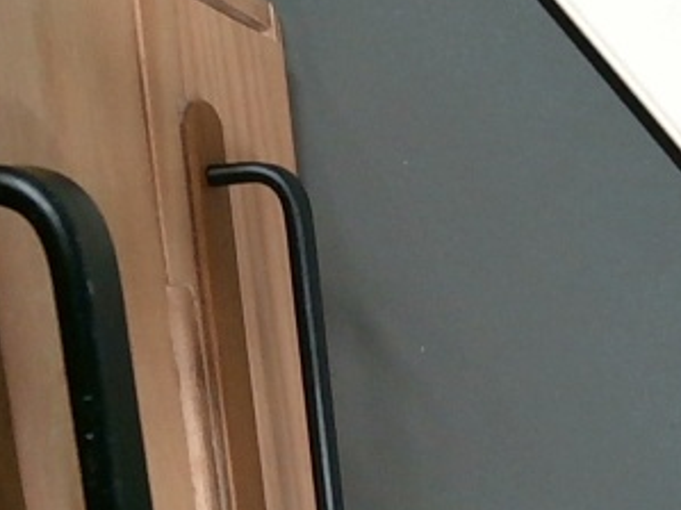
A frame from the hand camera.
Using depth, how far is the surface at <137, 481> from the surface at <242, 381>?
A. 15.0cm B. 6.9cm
A
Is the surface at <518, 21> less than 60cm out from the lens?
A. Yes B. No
A
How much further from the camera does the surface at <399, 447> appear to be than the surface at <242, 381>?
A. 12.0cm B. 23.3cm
A
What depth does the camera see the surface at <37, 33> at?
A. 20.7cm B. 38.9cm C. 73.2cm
A
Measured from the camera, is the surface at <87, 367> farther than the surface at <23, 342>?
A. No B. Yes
A
